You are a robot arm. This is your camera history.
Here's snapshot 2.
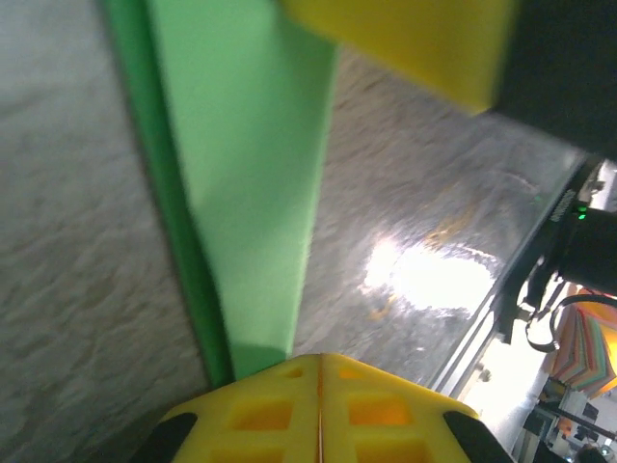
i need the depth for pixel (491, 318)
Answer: Approx. 25.0 cm
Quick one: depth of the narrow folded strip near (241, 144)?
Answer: Approx. 6.7 cm
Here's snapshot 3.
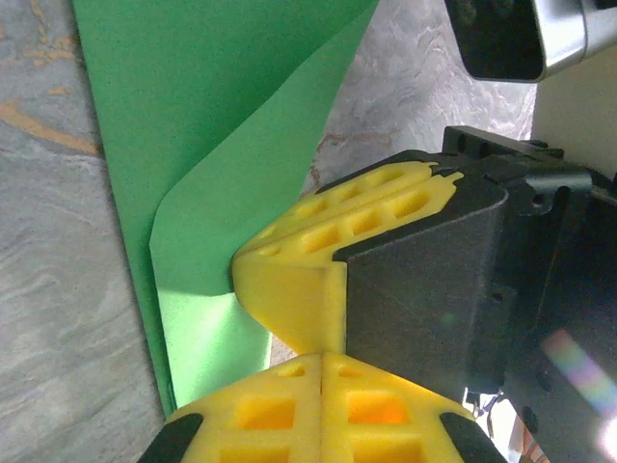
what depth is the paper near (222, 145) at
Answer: Approx. 10.1 cm
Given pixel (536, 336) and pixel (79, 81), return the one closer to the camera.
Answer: Pixel (79, 81)
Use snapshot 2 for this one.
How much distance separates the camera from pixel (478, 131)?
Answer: Approx. 14.3 cm
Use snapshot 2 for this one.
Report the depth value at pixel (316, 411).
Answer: Approx. 6.4 cm
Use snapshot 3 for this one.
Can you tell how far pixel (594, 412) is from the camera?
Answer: Approx. 8.1 cm
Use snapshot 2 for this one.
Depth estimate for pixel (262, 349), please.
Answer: Approx. 8.7 cm
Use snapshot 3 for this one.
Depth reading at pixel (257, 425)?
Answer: Approx. 7.2 cm
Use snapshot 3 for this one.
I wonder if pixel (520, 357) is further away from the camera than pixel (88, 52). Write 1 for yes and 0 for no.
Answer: 1
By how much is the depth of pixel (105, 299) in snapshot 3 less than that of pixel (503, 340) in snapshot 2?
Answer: 20.3 cm
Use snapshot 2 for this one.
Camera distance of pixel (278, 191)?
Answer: Approx. 7.7 cm
